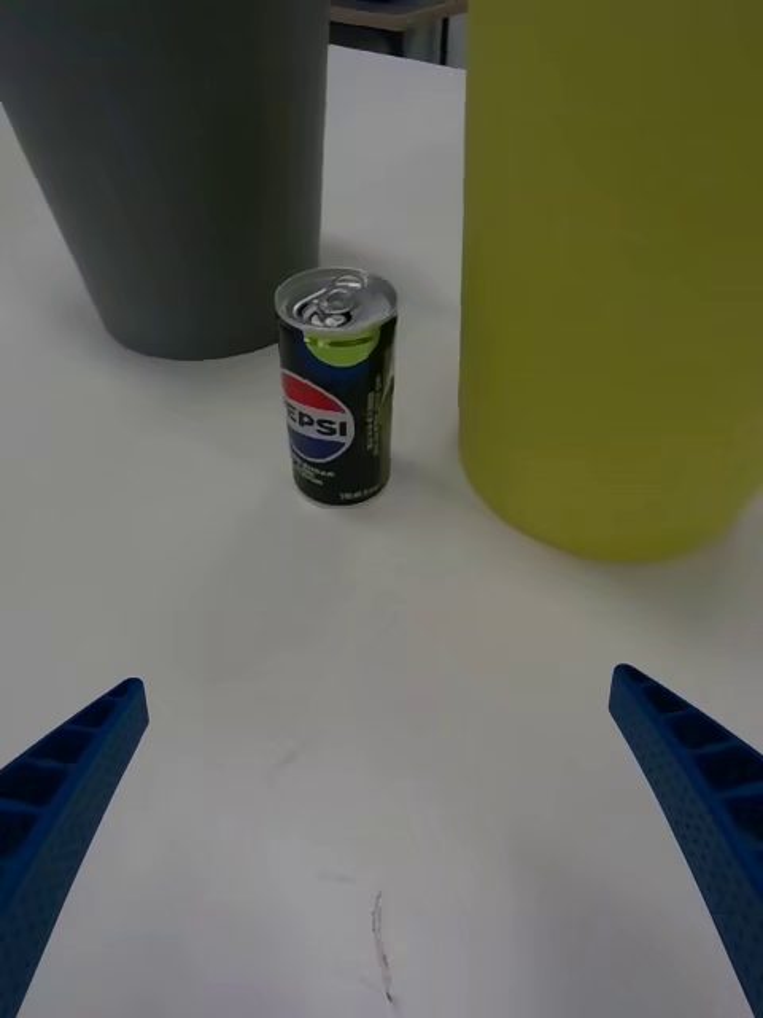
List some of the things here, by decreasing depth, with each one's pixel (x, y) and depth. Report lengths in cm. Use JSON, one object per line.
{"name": "dark gray bin", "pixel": [174, 147], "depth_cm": 30.7}
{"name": "black pepsi can", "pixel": [336, 338], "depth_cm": 24.7}
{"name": "yellow bin", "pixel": [611, 396], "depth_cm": 22.7}

